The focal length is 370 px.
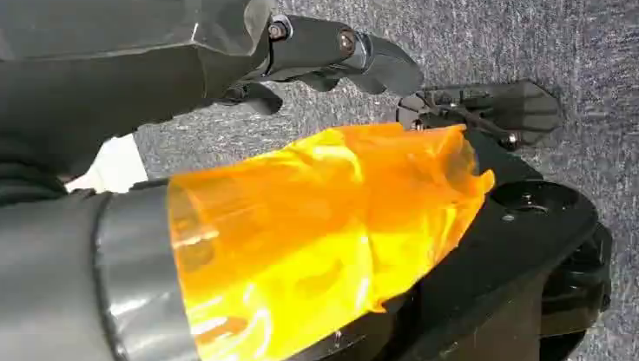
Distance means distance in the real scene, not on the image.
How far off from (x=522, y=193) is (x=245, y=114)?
1.805 ft

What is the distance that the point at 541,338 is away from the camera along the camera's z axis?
171 mm

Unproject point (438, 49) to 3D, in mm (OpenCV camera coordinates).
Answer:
(158, -174, 489)

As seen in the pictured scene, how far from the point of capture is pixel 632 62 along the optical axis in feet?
1.303

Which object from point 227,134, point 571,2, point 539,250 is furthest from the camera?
point 227,134

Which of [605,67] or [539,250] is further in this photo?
[605,67]

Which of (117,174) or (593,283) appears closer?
(593,283)

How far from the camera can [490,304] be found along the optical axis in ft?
0.458

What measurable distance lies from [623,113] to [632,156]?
0.054 meters

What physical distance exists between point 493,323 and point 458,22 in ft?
1.409

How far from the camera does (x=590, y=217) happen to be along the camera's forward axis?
18.2 centimetres

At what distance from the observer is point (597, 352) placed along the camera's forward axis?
20.80 inches

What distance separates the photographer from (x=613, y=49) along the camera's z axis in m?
0.401

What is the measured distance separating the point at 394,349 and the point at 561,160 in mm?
450

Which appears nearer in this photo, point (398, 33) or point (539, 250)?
point (539, 250)

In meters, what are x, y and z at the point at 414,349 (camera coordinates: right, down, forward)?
(0.032, 0.056, 0.123)

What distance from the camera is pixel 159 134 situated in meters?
0.836

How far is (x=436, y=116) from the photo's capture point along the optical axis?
0.489 m

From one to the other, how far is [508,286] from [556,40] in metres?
0.398

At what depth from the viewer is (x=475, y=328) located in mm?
133

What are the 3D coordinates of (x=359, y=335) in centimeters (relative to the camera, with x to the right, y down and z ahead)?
(1.2, 4.6, 10.9)

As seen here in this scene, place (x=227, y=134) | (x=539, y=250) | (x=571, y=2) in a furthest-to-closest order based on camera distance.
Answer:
(x=227, y=134), (x=571, y=2), (x=539, y=250)

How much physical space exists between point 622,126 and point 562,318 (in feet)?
1.209
